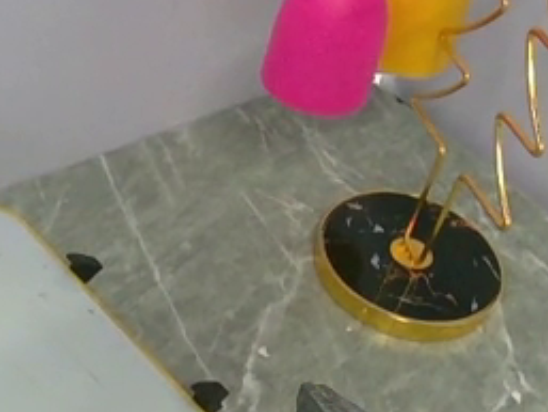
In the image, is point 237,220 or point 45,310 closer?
point 45,310

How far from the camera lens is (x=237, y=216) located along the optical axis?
2.430 feet

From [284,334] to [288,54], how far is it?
0.21 metres

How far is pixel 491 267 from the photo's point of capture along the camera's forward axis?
0.73 m

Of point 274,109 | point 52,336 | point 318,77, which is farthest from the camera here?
point 274,109

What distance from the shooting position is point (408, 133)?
0.89 meters

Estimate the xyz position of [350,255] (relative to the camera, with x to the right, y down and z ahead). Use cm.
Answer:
(6.1, 4.1, 70.6)

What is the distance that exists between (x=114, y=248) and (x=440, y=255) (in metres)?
0.27

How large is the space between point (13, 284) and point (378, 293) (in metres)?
0.29

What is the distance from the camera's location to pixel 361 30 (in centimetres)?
59.7

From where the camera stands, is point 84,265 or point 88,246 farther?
point 88,246

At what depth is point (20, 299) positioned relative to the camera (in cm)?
53.4

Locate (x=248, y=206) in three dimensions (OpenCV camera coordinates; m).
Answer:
(-0.024, 0.001, 0.753)

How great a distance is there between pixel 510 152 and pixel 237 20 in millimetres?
315

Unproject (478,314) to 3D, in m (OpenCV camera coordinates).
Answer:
(0.158, 0.087, 0.688)

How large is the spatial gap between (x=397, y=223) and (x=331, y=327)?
12.7cm

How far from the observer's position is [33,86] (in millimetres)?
664

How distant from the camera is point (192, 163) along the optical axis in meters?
0.78

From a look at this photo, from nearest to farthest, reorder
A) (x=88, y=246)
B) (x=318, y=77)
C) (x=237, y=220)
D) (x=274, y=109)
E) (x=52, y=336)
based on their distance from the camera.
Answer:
(x=52, y=336), (x=318, y=77), (x=88, y=246), (x=237, y=220), (x=274, y=109)

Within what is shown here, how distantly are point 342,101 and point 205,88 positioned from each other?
22.3 cm

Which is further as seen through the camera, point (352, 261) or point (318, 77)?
point (352, 261)

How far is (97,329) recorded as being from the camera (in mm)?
564

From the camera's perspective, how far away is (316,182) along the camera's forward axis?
79.8 cm
